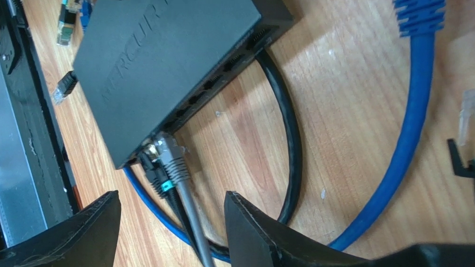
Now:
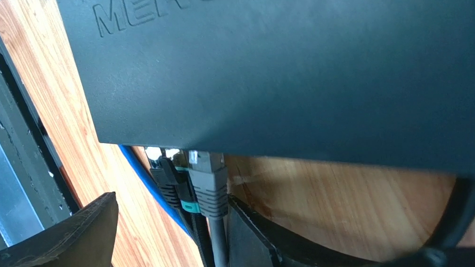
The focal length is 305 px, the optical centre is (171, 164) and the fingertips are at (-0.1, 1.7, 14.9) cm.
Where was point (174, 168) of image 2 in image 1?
[152, 160]
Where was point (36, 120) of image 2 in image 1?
[61, 147]
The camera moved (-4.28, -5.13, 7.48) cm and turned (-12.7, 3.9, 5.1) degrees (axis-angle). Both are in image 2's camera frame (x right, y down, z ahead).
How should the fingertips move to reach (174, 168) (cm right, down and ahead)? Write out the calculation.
In image 1: (152, 160)
Lens distortion: small
Corrected for the turn = (152, 160) rotated by (12.7, -3.9, -5.1) degrees = (127, 94)
Parallax in y = 94 - 168 = -74 px
Pixels from centre = 94 - 164 = -70 px
Depth = (focal length · move down - pixels from centre · move ahead) / parallax = (305 · (-5.13) - (-70) · 7.48) / (-74) = (-1564.65 - (-523.6)) / (-74) = -1041.05 / (-74) = 14.1 cm
Right of the camera = (x - centre x) · depth / focal length = (174 - 171) · 14.1 / 305 = 0.1 cm
Down from the camera = (y - centre y) · depth / focal length = (168 - 164) · 14.1 / 305 = 0.2 cm
Offset = (right, down, depth) - fingertips = (0.1, 0.2, 14.1) - (-0.1, 1.7, 14.9) = (0.2, -1.5, -0.8) cm
Would the fingertips close on that exact spot? maybe
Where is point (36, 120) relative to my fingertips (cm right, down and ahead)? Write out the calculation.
In image 1: (61, 147)
Lens distortion: small
Corrected for the turn = (61, 147) rotated by (12.7, -3.9, -5.1) degrees = (28, 87)
Parallax in y = 87 - 120 = -33 px
Pixels from centre = 87 - 164 = -77 px
Depth = (focal length · move down - pixels from centre · move ahead) / parallax = (305 · (-5.13) - (-77) · 7.48) / (-33) = (-1564.65 - (-575.96)) / (-33) = -988.69 / (-33) = 30.0 cm
Right of the camera ≈ -13.4 cm
Down from the camera ≈ -4.4 cm
Offset = (right, down, depth) - fingertips = (-13.4, -4.4, 30.0) - (-0.1, 1.7, 14.9) = (-13.3, -6.1, 15.1) cm
Would the fingertips close on that exact spot? no
